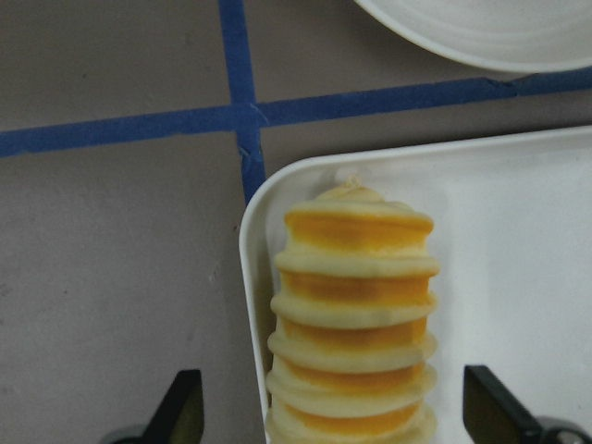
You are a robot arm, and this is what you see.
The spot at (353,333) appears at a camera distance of 15 cm.
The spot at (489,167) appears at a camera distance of 19 cm.
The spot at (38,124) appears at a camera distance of 17 cm.
